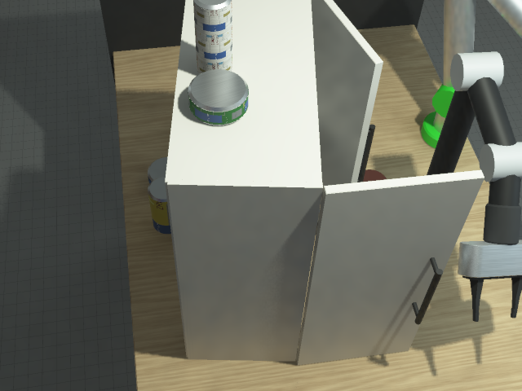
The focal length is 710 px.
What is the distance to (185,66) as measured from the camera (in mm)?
1073

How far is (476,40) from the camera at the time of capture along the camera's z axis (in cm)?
328.4

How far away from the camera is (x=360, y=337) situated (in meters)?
1.294

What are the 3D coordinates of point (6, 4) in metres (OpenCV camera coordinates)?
(-1.194, -0.899, 3.343)

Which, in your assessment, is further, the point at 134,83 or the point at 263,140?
the point at 134,83

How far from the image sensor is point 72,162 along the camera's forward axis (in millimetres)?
2762

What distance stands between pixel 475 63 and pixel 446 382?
0.594 metres

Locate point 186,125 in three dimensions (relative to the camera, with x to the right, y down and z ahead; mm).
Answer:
(-105, -98, 998)

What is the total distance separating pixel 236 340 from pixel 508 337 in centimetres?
54.5

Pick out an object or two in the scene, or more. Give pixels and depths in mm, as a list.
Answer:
- can (218, 97): 985 mm

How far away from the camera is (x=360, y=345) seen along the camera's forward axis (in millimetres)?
1322

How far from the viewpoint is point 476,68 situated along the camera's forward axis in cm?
116.3

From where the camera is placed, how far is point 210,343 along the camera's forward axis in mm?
1298

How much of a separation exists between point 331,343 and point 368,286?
7.79 inches

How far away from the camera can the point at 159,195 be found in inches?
56.63

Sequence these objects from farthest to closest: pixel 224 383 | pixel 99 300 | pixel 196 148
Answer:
1. pixel 99 300
2. pixel 224 383
3. pixel 196 148

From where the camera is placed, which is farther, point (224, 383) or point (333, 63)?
point (224, 383)

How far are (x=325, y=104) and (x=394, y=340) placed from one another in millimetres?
459
